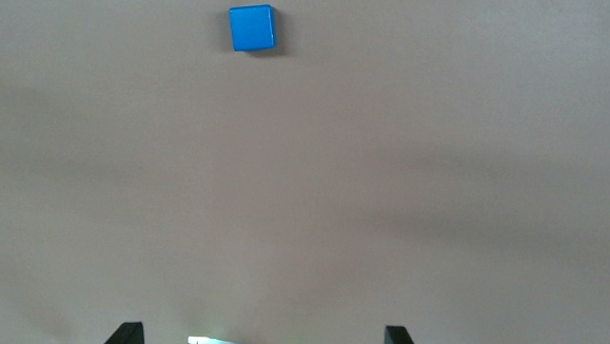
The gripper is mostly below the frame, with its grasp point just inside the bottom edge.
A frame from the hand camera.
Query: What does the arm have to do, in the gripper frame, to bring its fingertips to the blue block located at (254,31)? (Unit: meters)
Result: The gripper should go 0.036 m left, 0.207 m up and 0.356 m forward.
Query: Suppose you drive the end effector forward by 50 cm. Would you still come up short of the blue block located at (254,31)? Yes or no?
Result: no
